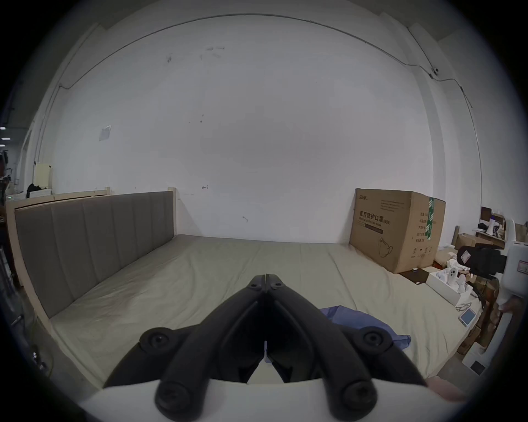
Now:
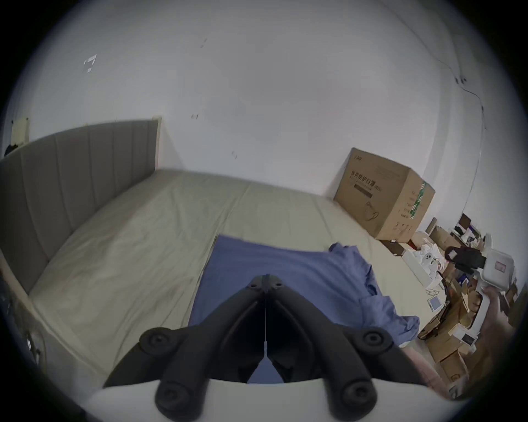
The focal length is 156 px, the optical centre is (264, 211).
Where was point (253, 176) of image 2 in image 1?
[266, 236]
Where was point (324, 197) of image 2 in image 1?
[338, 244]
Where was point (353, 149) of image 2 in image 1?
[357, 190]
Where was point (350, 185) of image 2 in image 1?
[361, 225]
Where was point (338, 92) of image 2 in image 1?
[329, 139]
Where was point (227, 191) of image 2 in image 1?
[240, 253]
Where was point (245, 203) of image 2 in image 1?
[257, 263]
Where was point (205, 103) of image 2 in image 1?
[213, 173]
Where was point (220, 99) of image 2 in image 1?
[226, 168]
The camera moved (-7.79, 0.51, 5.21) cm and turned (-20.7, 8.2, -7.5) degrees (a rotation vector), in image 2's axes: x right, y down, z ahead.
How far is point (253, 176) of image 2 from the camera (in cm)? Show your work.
In image 1: (266, 236)
Lens distortion: small
Corrected for the turn = (266, 236) rotated by (20.7, -8.2, 7.5) degrees = (244, 178)
Shift in x = 244 - 253 = -9 px, too small to triangulate
Depth ~ 114.5 cm
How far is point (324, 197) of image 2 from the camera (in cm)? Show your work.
In image 1: (338, 244)
Lens distortion: too large to triangulate
Depth ~ 128.4 cm
